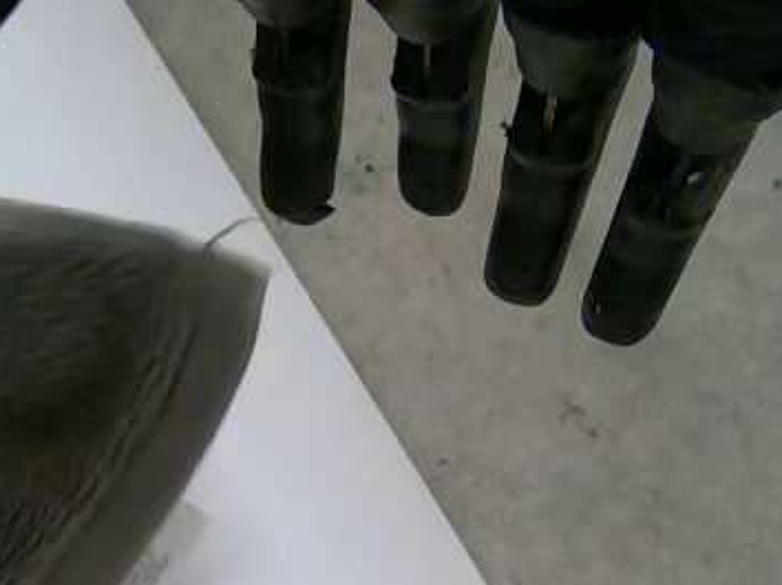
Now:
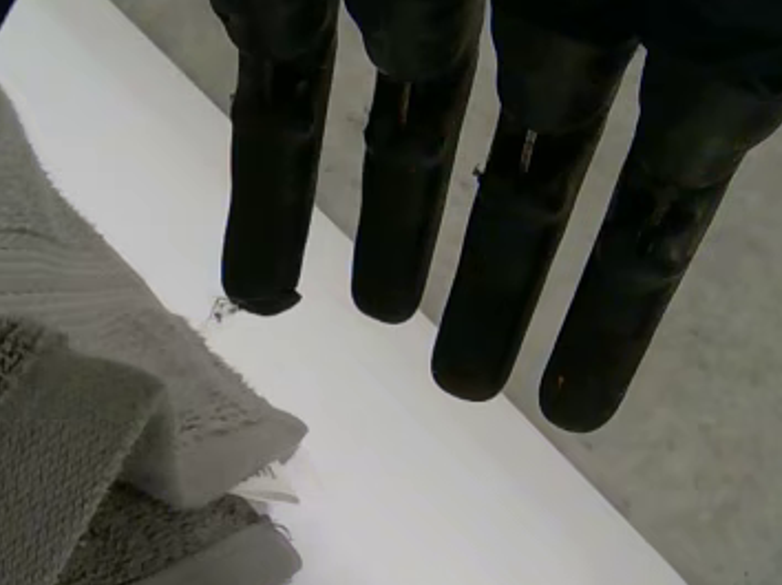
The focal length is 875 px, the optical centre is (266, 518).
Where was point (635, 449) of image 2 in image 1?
out of view
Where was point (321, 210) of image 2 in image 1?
[286, 258]
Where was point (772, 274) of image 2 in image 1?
[751, 454]
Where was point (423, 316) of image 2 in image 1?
[369, 405]
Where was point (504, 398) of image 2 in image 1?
[439, 513]
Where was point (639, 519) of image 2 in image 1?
out of view
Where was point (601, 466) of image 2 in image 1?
out of view
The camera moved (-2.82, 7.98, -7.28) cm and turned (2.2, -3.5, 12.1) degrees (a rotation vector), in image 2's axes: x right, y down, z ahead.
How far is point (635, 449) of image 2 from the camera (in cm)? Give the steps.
Same point in image 1: out of view, so can't triangulate
Depth ≈ 64.3 cm
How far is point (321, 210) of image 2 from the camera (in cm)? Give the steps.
Same point in image 1: (286, 258)
Lens distortion: small
Without the rotation = (286, 258) rotated by (-2.2, 3.5, -12.1) degrees = (288, 290)
Shift in y = 290 - 210 = 80 px
Pixels from centre = 290 - 518 = -228 px
Depth = (focal length × move down - pixels from centre × move ahead) / shift = (875 × 7.98 - (-228) × (-7.28)) / 80 = (6982.5 - 1659.84) / 80 = 5322.66 / 80 = 66.5 cm
